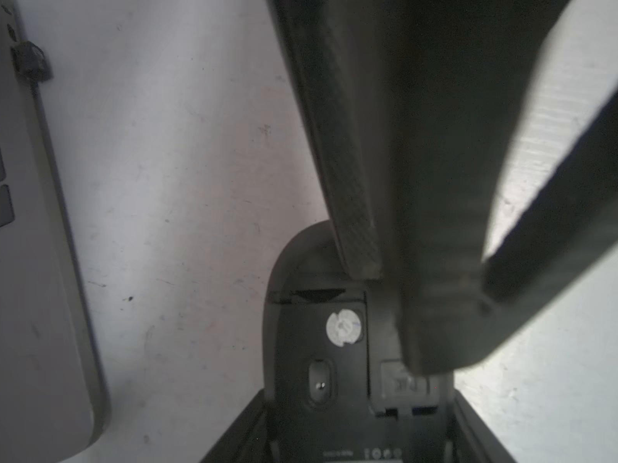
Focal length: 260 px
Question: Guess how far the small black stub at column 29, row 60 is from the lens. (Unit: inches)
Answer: Measured from the camera, the small black stub at column 29, row 60 is 5.1 inches away.

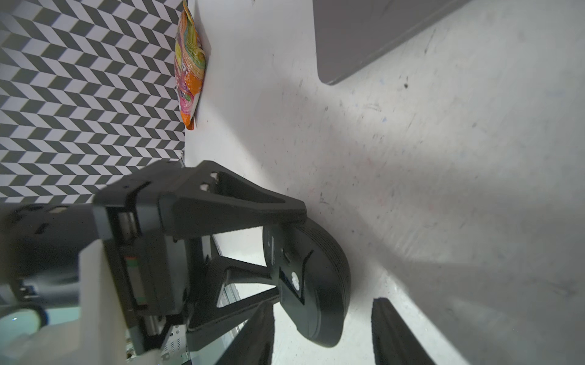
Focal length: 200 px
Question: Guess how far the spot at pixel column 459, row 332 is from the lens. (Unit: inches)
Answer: Measured from the camera, the spot at pixel column 459, row 332 is 3.3 inches away.

